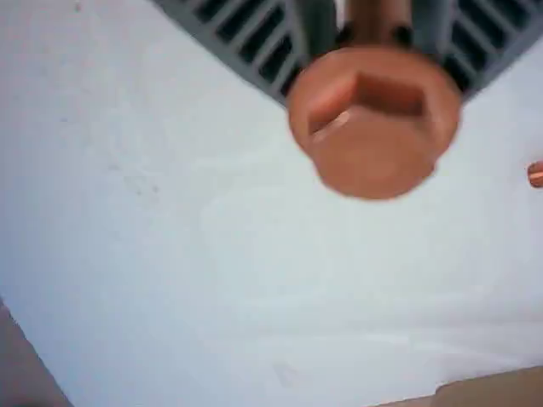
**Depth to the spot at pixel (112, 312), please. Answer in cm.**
22.8 centimeters

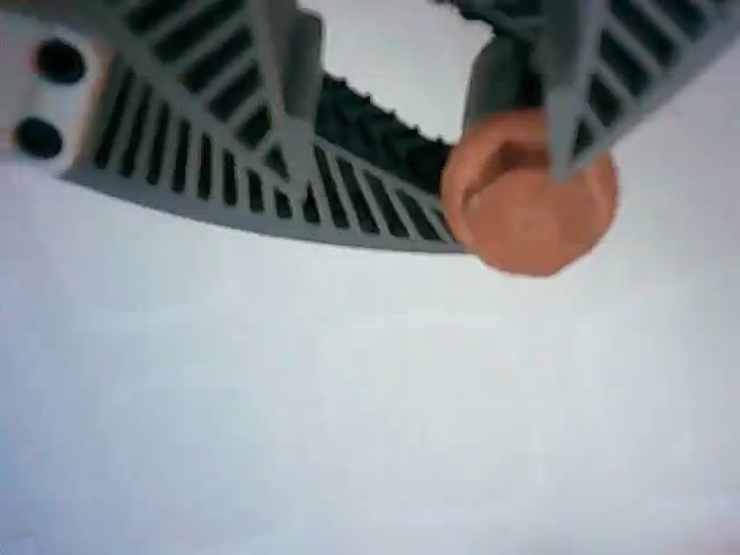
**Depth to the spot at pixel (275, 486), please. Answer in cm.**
22.3 centimeters

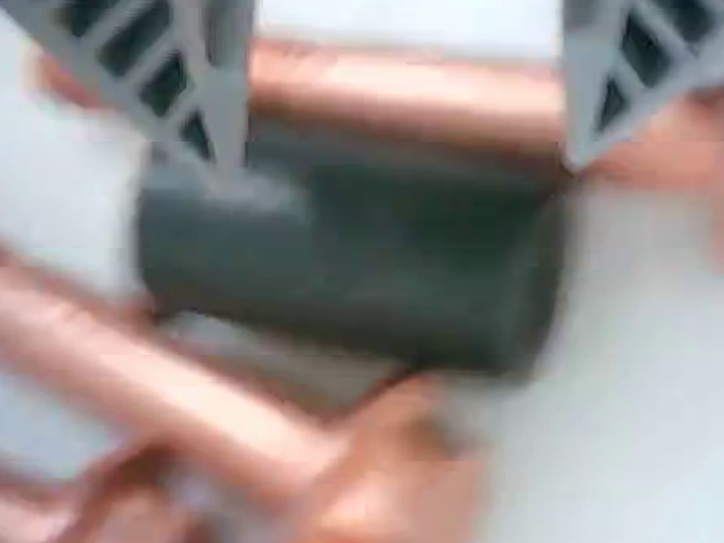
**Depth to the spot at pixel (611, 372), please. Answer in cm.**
16.2 centimeters

